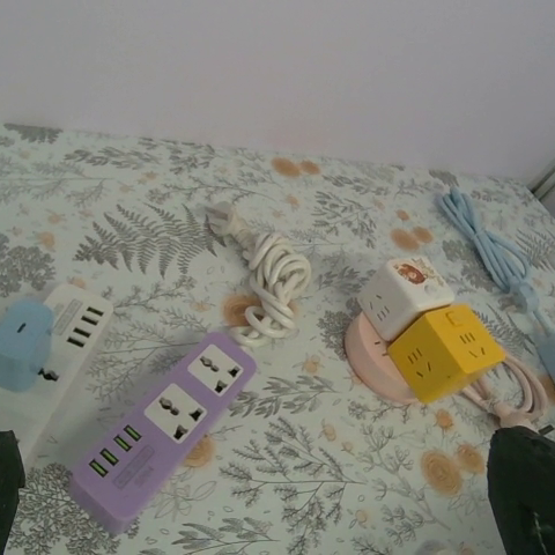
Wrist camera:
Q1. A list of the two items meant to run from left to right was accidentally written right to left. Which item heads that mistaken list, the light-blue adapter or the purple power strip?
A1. the purple power strip

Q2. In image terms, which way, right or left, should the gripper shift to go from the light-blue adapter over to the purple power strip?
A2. right

